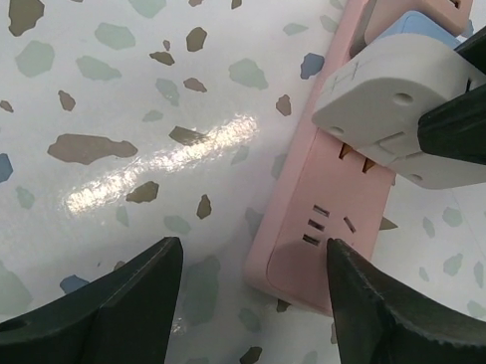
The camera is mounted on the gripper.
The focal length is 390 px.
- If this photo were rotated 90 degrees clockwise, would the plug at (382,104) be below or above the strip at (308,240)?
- Below.
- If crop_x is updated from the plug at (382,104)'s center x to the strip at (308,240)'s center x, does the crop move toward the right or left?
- Left.
